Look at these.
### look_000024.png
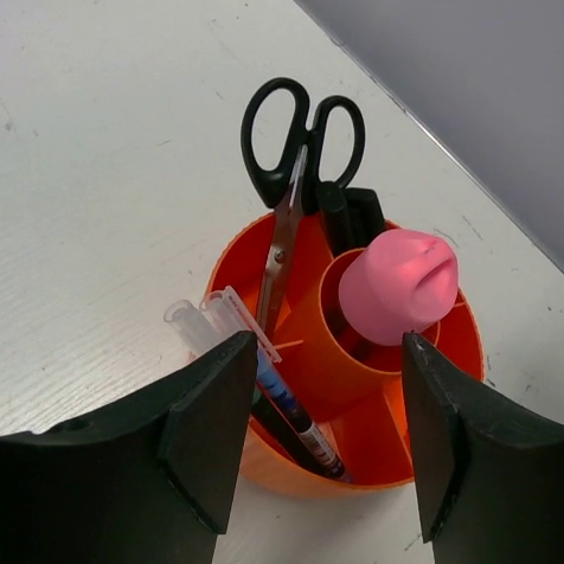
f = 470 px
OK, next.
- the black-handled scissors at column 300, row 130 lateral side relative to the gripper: Left
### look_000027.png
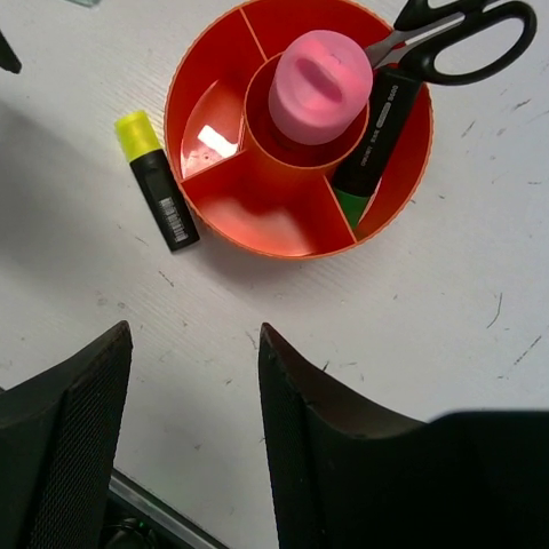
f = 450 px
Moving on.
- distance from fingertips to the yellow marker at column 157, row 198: 0.201 m
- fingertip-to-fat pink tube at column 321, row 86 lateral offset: Right: 0.051 m
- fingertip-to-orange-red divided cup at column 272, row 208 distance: 0.187 m
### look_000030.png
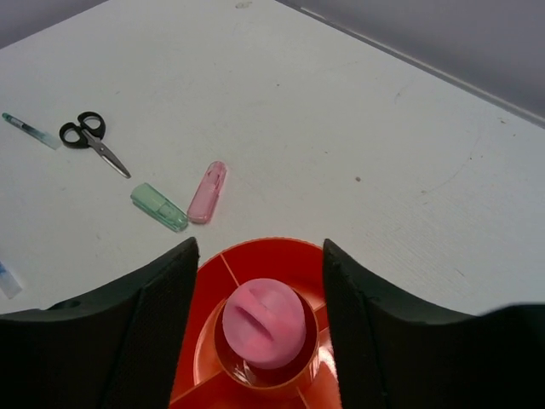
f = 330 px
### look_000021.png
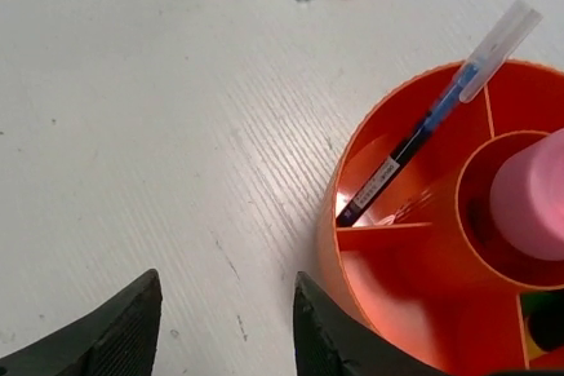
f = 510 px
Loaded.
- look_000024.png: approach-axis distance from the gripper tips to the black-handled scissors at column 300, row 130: 0.123 m
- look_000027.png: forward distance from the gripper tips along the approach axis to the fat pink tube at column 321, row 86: 0.100 m
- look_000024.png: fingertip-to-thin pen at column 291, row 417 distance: 0.079 m
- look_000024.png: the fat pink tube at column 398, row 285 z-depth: 0.171 m
